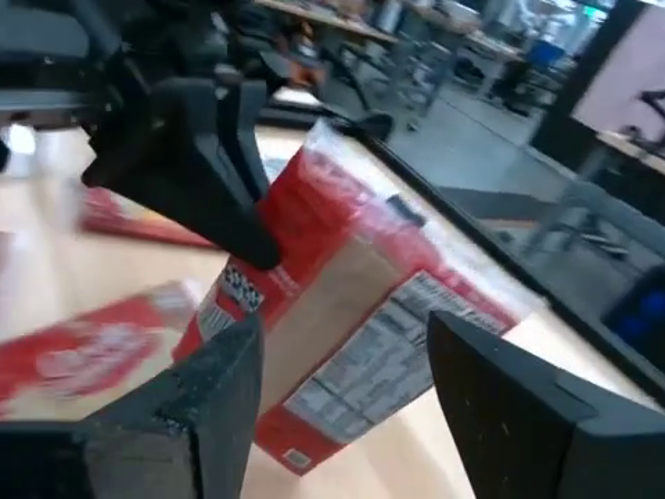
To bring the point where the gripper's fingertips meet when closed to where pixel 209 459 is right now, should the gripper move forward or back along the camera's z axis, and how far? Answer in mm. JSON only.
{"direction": "back", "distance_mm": 46}

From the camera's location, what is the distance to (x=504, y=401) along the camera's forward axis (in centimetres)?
7.5

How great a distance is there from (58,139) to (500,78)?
14.922 feet

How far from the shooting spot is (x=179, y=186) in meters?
0.168

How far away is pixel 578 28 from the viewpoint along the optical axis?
12.572 ft

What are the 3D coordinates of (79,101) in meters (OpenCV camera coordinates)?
(-0.082, -0.048, 0.139)

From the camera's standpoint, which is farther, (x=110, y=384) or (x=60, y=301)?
(x=60, y=301)

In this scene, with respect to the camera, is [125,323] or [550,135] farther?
[550,135]

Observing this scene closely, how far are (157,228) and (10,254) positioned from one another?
0.354 feet

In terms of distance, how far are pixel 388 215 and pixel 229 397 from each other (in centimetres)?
10.6

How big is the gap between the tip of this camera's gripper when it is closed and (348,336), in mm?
72

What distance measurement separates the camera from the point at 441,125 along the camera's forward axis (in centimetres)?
459.5

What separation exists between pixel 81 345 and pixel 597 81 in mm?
3389

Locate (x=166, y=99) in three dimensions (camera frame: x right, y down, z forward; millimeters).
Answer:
(-56, -51, 148)

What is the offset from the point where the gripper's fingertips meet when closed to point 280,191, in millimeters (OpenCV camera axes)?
(-23, -41, 63)

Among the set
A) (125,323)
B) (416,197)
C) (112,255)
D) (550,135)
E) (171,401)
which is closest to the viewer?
(171,401)

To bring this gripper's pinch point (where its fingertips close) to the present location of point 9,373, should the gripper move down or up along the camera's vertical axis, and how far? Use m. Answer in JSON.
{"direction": "down", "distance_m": 0.046}

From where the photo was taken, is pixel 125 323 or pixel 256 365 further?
pixel 125 323

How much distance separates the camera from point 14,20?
0.103 meters

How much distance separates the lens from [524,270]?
58.5cm

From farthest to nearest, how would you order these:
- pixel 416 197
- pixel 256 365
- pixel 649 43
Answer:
pixel 649 43 → pixel 416 197 → pixel 256 365

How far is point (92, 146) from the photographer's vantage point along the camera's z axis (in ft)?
0.521

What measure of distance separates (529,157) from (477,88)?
2.799 feet

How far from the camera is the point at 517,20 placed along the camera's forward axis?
4015 millimetres

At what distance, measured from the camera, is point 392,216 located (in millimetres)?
165

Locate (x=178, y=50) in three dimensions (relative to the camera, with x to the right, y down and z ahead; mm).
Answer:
(-60, -76, 168)

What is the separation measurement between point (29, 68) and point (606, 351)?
574 millimetres
